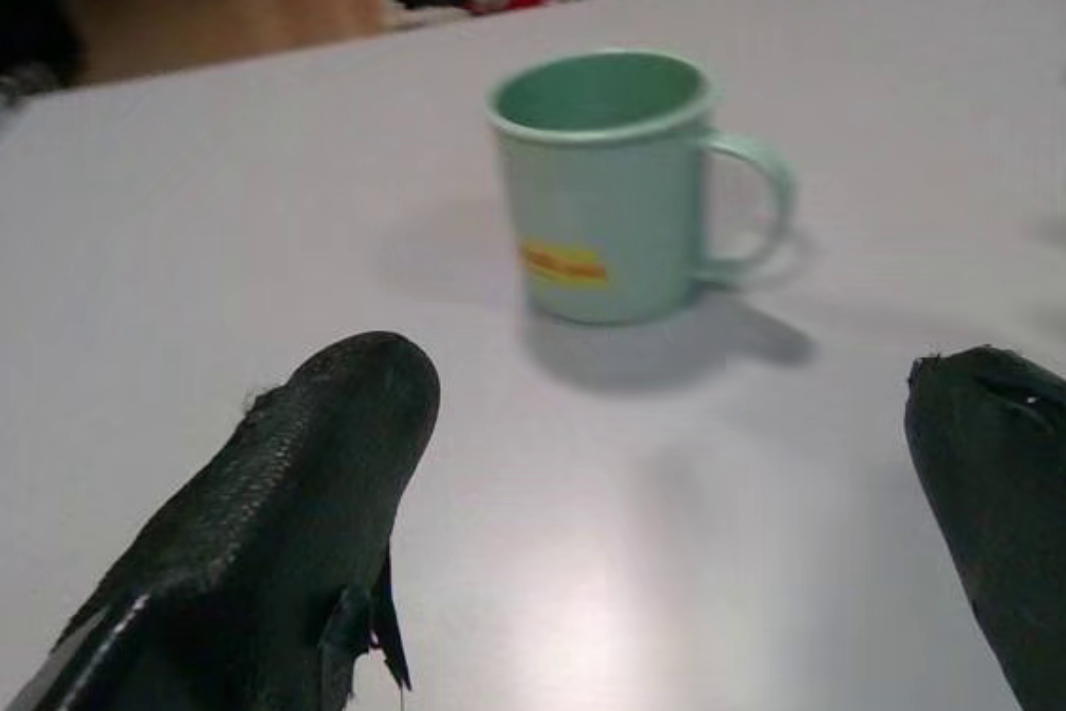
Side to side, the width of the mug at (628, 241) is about 9.3 cm.
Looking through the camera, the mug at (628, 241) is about 26.5 cm away.
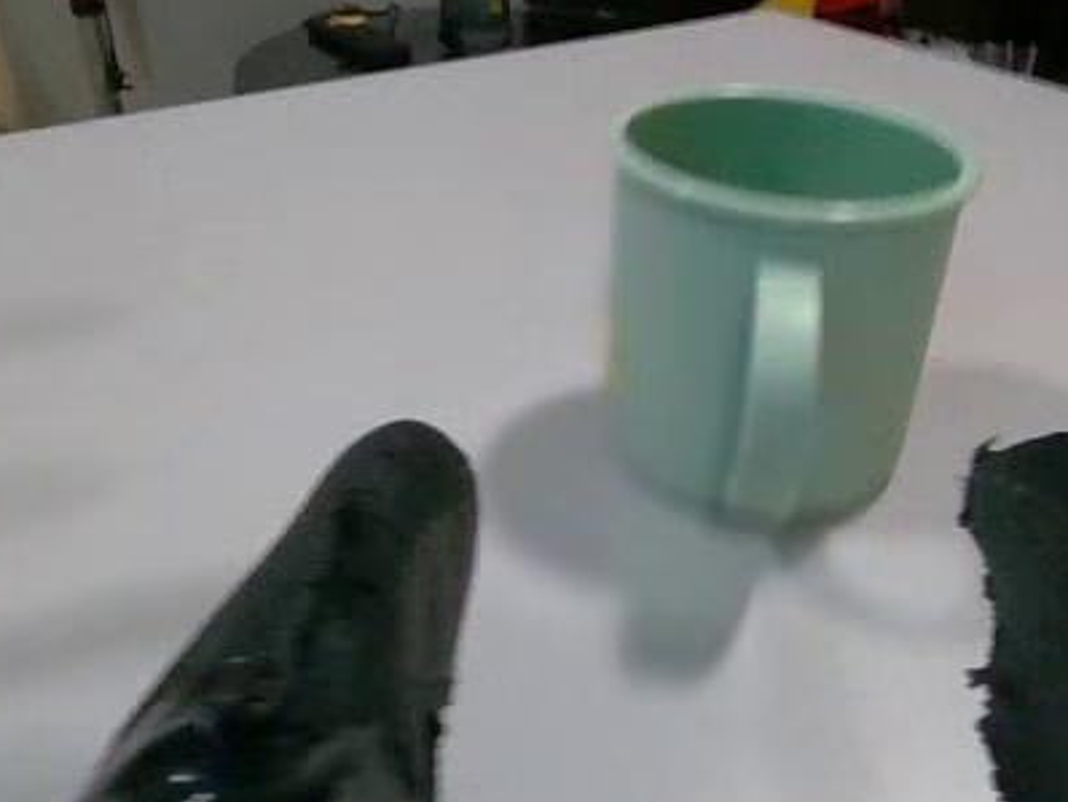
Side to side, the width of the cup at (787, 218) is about 7.0 cm.
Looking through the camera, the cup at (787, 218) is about 20.3 cm away.
